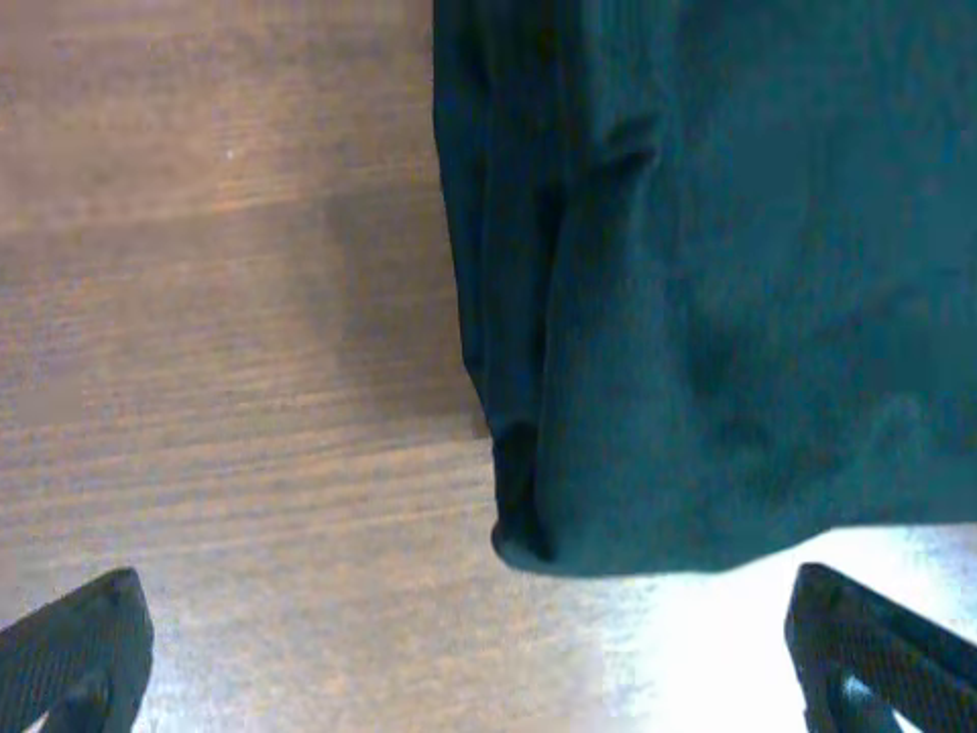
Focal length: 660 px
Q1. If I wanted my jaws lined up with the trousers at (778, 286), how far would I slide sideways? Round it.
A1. 9 cm right.

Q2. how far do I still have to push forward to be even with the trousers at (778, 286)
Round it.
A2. 12 cm.

